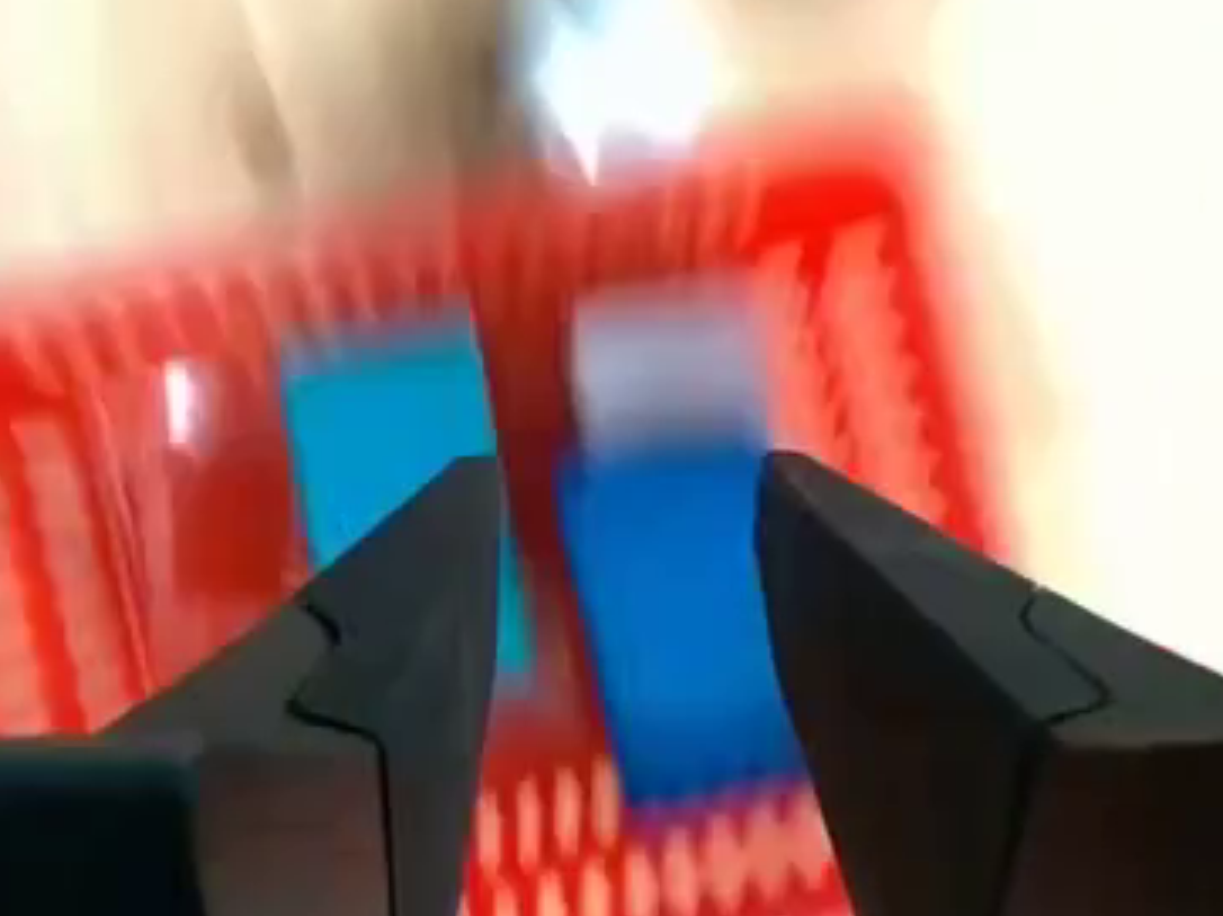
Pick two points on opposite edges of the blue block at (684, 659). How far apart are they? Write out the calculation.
Physical size ≈ 5.9 cm
Edges: (655, 450), (703, 791)
Size in the image = sqrt((703 - 655)^2 + (791 - 450)^2) = 344 px
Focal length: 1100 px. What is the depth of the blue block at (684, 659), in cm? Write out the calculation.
Depth = focal length * physical size / size in the image = 1100 * 5.9 / 344 = 18.9 cm
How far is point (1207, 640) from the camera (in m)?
0.228
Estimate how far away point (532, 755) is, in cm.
19.6
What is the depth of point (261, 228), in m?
0.210
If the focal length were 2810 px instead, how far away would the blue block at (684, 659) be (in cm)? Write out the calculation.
Depth = focal length * physical size / size in the image = 2810 * 5.9 / 344 = 48.2 cm
